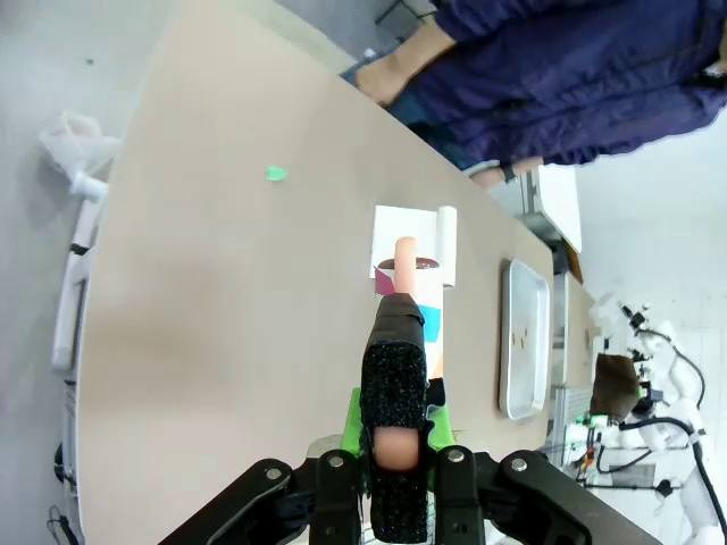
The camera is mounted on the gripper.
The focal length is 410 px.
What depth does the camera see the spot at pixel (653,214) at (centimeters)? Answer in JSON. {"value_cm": 310.6}
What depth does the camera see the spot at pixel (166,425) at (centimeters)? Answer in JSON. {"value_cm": 31.8}
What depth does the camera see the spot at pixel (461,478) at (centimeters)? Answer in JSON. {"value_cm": 9.3}
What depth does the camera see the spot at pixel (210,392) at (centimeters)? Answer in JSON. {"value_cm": 35.6}
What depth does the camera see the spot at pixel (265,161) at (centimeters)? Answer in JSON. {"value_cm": 42.7}
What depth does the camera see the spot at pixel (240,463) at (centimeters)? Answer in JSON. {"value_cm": 36.8}
